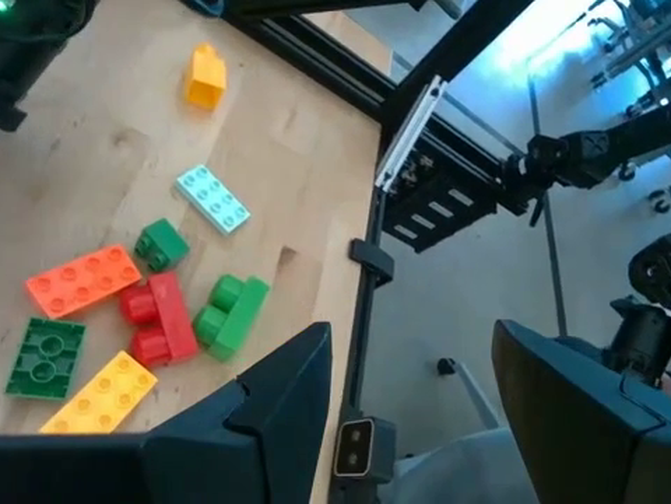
Prompt: Between the point at <178, 31> and the point at <292, 46>, how far is it (cm)?
Response: 13.4

Prompt: How far into the scene is the point at <175, 205>, counting from the camera (cm)?
Response: 40.1

Prompt: Range to the point at <9, 165> (cm)?
Response: 34.3

Prompt: Estimate how far from the lens the point at <178, 31> is. Answer in cm.
Response: 48.5

Prompt: Please tell me the depth of the point at <587, 290> as seen from the camera. Answer in cm.
Response: 247.4

Prompt: Which of these two is further from the camera: the point at <327, 326>, the point at <292, 46>?
Response: point at <292, 46>

Prompt: Between the point at <428, 105> and the point at <587, 290>, what's the distance (cm)?
Response: 237.2

